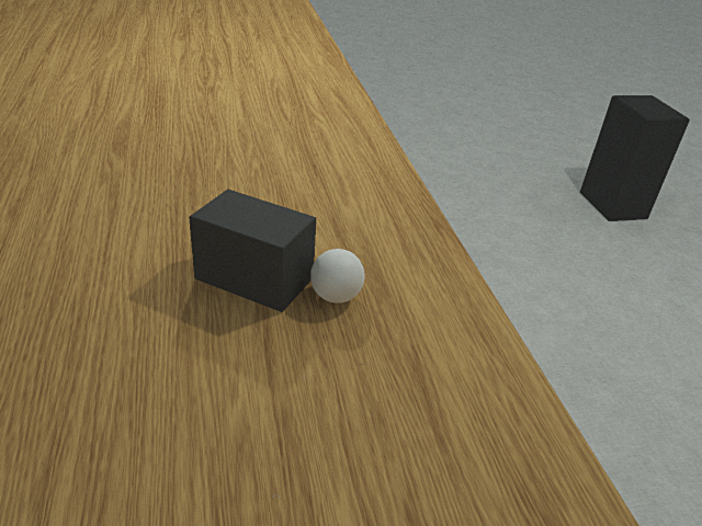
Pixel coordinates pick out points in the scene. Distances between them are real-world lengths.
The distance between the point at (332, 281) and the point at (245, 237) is 2.9 inches.
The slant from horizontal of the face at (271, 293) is 90°.
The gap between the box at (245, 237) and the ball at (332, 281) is 0.2 inches.
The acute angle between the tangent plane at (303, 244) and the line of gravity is 0°.
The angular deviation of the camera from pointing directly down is 54°.
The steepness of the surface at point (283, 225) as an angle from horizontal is 0°.
